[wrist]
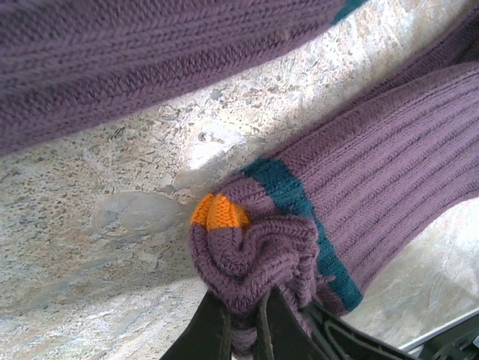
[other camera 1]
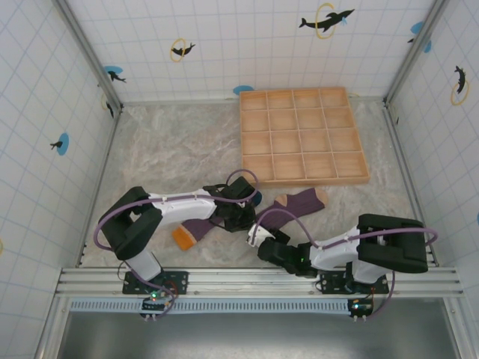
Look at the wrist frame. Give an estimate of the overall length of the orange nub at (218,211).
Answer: 15 millimeters
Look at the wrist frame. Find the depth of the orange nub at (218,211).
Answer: 83 millimeters
